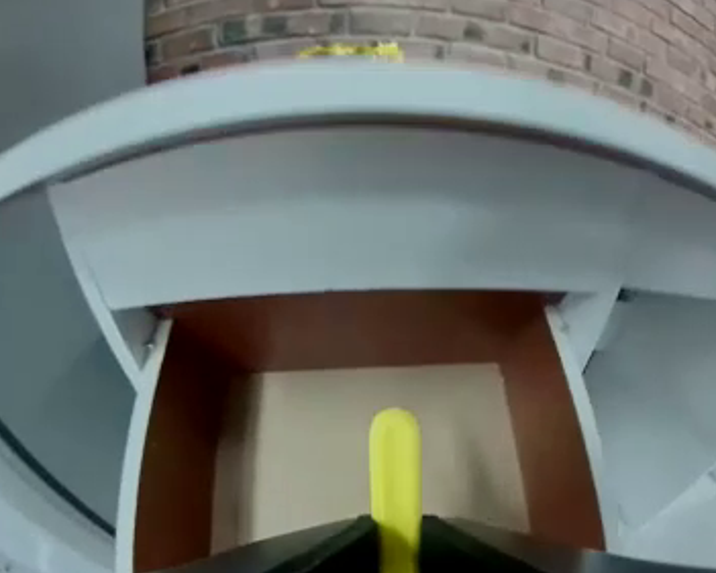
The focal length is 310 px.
Q: Checking: how far is the screwdriver located at (392, 527) from my camera right now (centimeters)? Number only.
A: 8.1
Q: i need the depth for the open drawer located at (174, 463)
Report lengths in centimeters. Number only.
A: 17.6
Q: Where along the depth axis is point (304, 221), counting from the camera (centimeters)? Number only.
A: 14.3
Q: Please tell me the depth of point (135, 349) as seen from the camera. Report lengths in centimeters. Number only.
A: 18.3
